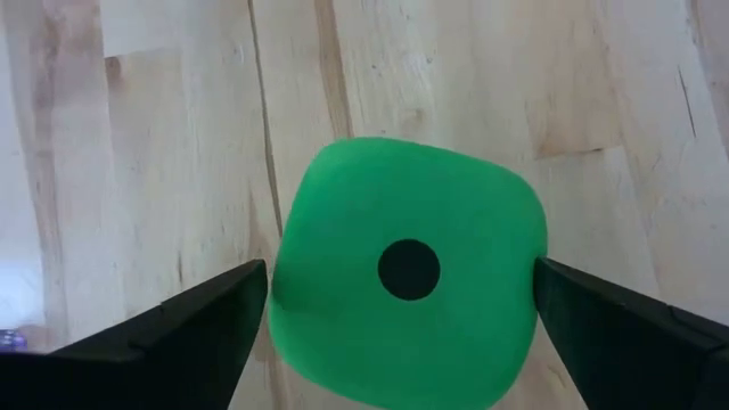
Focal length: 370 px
Q1. fingers to the green die @ 403,313 how far
A1. 1.3 centimetres

